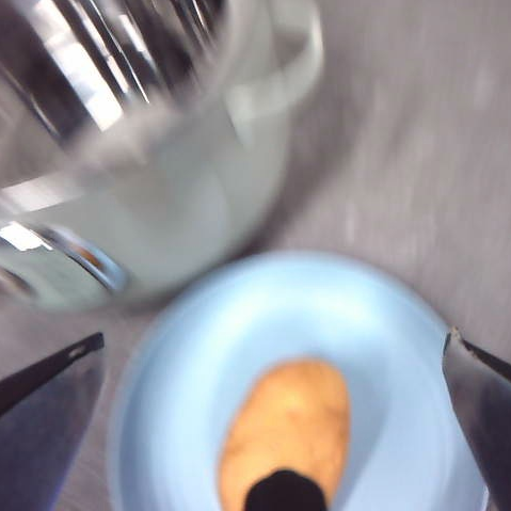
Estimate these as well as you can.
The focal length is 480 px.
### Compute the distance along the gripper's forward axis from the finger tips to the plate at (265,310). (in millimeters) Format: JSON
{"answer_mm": 161}

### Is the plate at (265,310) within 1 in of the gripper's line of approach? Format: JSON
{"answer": false}

